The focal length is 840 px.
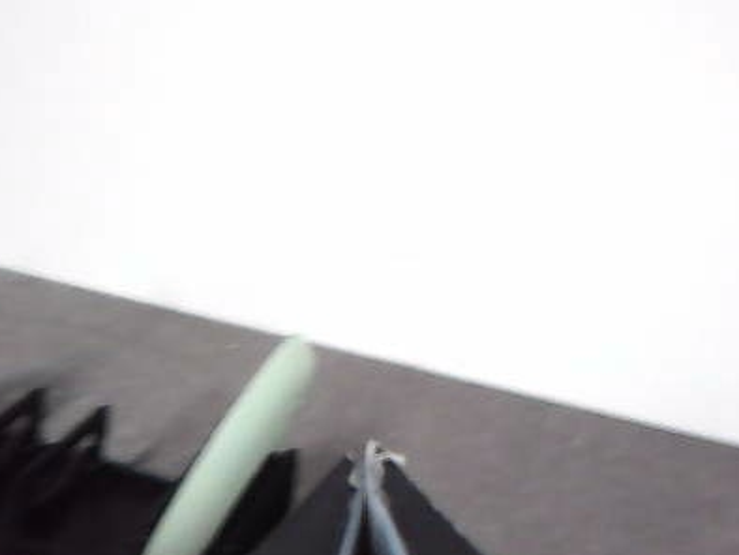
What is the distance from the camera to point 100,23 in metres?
0.860

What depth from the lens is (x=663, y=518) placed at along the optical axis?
2.392 feet

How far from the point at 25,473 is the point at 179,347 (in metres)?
0.314

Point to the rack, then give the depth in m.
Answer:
(2,464), 0.657 m

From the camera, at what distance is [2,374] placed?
2.663ft

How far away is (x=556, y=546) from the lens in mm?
682

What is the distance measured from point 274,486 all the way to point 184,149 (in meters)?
0.424

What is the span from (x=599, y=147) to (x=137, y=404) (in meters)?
0.490

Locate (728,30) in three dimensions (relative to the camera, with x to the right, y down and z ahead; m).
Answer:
(0.300, -0.206, 0.716)

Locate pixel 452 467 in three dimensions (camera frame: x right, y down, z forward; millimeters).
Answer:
(76, 173, 759)

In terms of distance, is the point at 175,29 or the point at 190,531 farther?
the point at 175,29

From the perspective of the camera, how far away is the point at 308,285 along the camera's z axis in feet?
2.996

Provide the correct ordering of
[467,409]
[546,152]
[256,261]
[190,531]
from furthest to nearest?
1. [256,261]
2. [467,409]
3. [546,152]
4. [190,531]

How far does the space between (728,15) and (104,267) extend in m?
0.688

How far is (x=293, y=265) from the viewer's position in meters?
0.909

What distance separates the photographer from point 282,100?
33.09 inches

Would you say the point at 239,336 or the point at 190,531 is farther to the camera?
the point at 239,336

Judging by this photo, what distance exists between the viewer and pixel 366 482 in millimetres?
117
